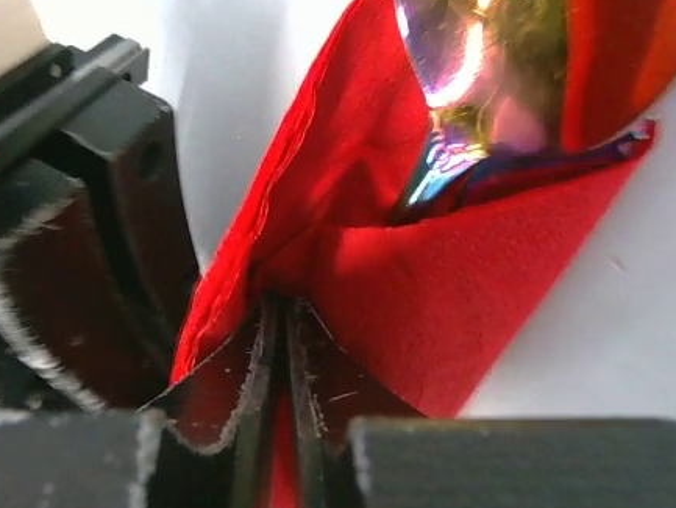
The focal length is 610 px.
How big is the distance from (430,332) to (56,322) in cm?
7.0

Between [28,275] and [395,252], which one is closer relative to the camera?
[28,275]

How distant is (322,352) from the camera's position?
0.343 ft

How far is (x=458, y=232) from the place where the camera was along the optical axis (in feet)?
0.37

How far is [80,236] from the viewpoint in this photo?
4.00 inches

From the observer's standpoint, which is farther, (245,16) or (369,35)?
(245,16)

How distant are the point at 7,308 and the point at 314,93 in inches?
2.64

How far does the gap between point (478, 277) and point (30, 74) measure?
8.9cm

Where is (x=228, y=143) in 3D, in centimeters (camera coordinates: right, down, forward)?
(-3.0, -3.0, 16.2)

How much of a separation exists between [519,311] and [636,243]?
2.5 centimetres

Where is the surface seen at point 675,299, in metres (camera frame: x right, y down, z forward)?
(0.052, 0.007, 0.098)

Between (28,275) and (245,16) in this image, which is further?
(245,16)

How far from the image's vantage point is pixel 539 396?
0.401ft

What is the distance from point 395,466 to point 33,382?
10.6cm

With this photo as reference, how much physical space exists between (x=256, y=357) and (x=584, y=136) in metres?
0.06

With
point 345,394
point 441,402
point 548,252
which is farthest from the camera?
point 441,402

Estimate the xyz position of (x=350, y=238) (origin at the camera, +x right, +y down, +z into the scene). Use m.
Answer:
(0.002, -0.003, 0.125)

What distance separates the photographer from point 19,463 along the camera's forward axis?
0.03 m

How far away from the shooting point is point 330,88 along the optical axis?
0.385 ft

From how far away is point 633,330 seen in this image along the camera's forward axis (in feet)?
0.34

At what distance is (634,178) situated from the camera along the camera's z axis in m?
0.10

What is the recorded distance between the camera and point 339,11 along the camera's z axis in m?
0.12

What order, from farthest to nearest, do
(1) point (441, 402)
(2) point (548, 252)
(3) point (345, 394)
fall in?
(1) point (441, 402) > (2) point (548, 252) > (3) point (345, 394)
